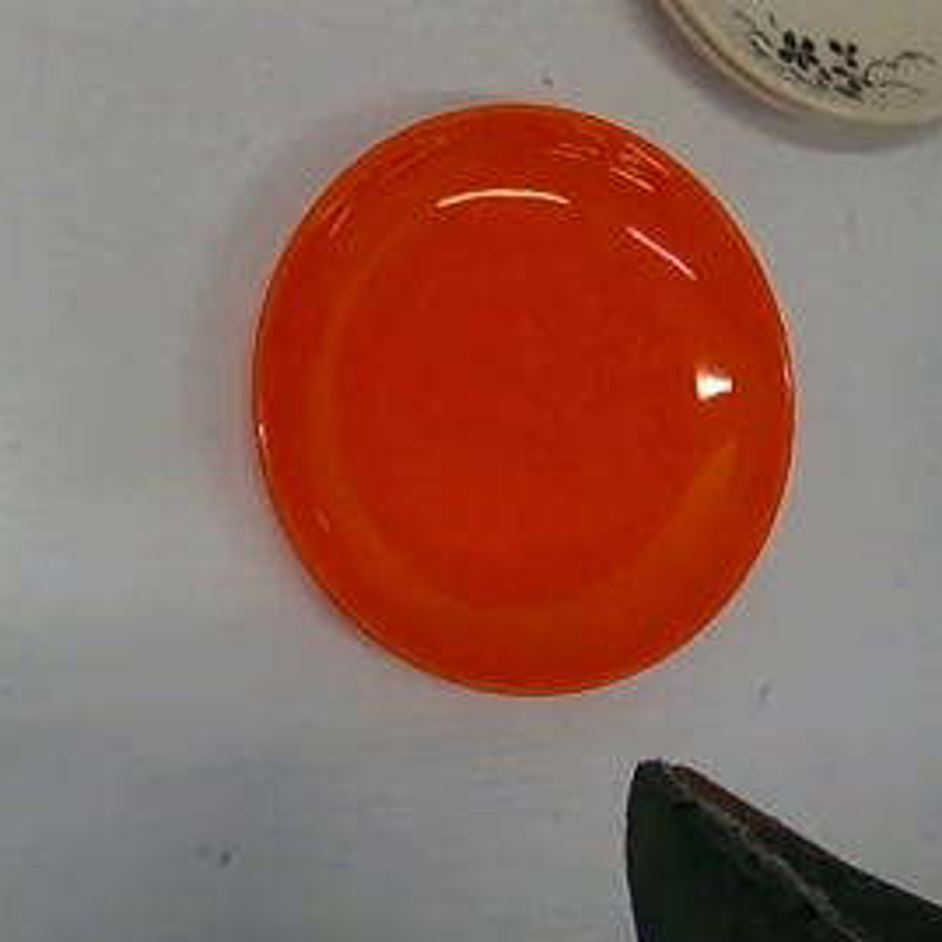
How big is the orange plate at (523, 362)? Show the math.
Physical span ~ 15.0 cm
Edge pixels: (525, 106), (525, 691)
Span in the image = 691 - 106 = 585 px
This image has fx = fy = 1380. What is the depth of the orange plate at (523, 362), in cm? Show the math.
Depth = focal length * physical span / span in the image = 1380 * 15.0 / 585 = 35.4 cm
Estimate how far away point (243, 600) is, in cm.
34.5
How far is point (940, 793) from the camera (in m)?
0.404
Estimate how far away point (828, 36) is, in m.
0.390
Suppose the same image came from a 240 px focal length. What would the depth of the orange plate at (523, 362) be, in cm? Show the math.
Depth = focal length * physical span / span in the image = 240 * 15.0 / 585 = 6.2 cm
